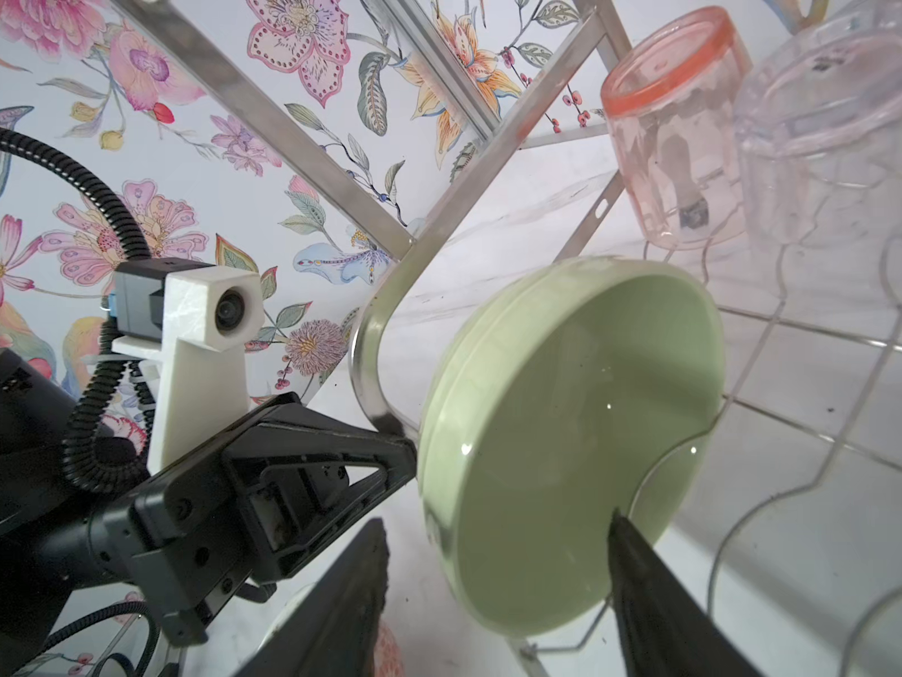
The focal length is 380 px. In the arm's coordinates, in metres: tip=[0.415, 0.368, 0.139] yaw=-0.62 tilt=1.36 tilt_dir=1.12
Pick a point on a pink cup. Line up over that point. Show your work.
Pink cup: pixel (676, 117)
Going straight down, the gripper lands at: (669, 629)
Offset right in the picture ≈ 0.096 m
Offset up in the picture ≈ 0.137 m
Picture right, in the arm's axes = (cos(yaw), sin(yaw)) = (cos(-0.62), sin(-0.62)) = (0.814, -0.581)
Picture up, in the arm's axes = (-sin(yaw), cos(yaw)) = (0.581, 0.814)
Move = offset right × picture right + offset up × picture up = 0.096 × (0.814, -0.581) + 0.137 × (0.581, 0.814) = (0.158, 0.056) m
New position = tip + move = (0.415, 0.368) + (0.158, 0.056) = (0.573, 0.424) m
Distance to move = √(0.158² + 0.056²) = 0.168 m
Lined up already (within 0.02 m)? 0.168 ≥ 0.02, so no
